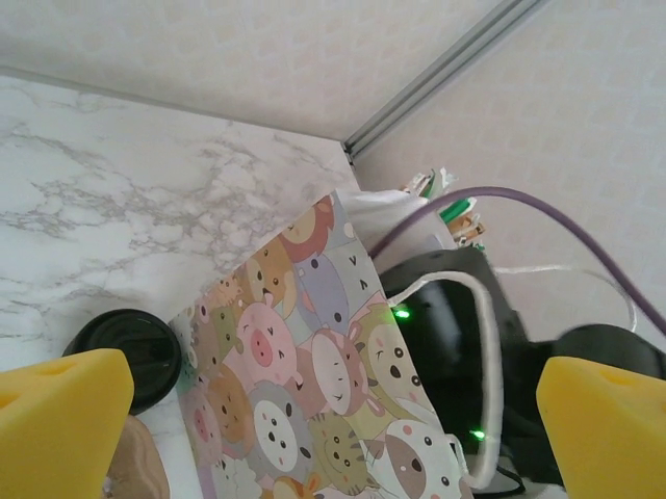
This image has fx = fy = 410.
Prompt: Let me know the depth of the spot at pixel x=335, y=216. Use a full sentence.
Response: From the viewpoint of this photo, the spot at pixel x=335, y=216 is 8.5 in away.

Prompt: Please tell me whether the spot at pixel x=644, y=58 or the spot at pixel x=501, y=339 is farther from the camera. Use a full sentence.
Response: Between the spot at pixel x=644, y=58 and the spot at pixel x=501, y=339, the more distant from the lens is the spot at pixel x=644, y=58.

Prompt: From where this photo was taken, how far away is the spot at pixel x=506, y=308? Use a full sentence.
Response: The distance from the camera to the spot at pixel x=506, y=308 comes out to 9.2 in.

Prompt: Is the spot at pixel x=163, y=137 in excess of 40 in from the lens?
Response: no

